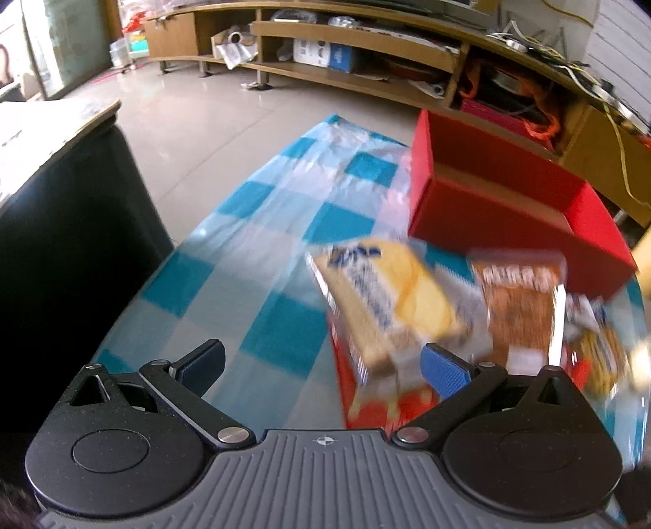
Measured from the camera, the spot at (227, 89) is 1045 mm away.
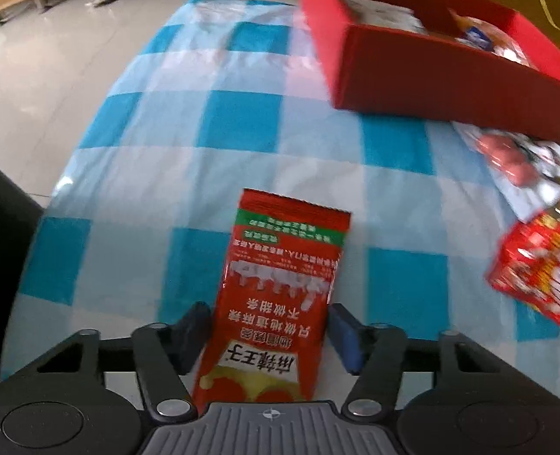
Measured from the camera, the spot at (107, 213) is 182 mm away.
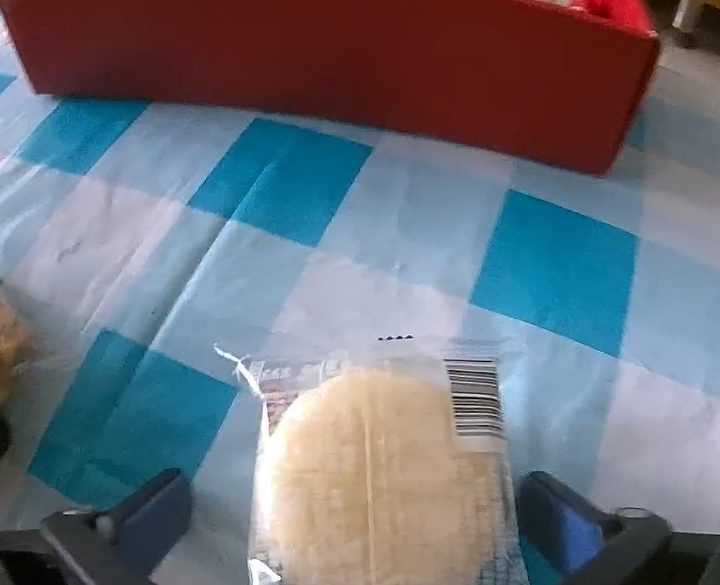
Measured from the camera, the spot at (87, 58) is 221 mm away.
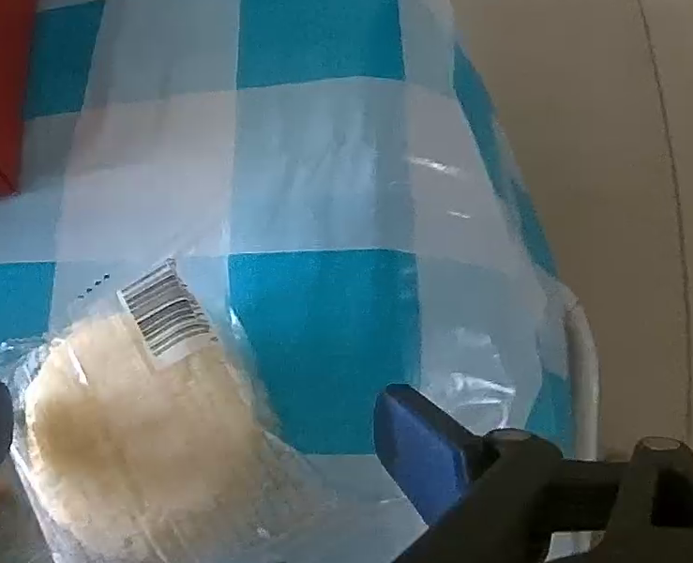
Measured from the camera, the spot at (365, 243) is 196 mm away.
